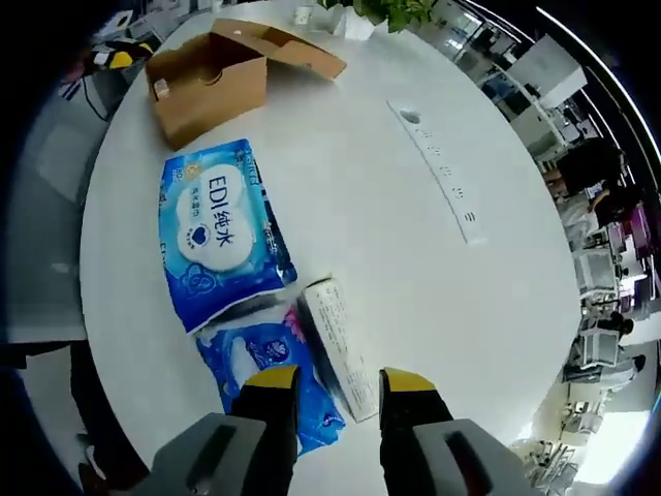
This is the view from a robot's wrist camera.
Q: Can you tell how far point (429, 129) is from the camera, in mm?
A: 324
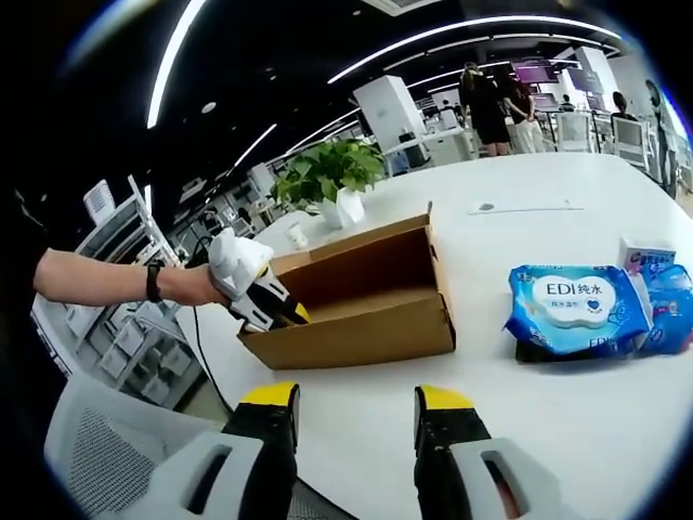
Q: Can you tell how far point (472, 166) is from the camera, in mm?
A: 788
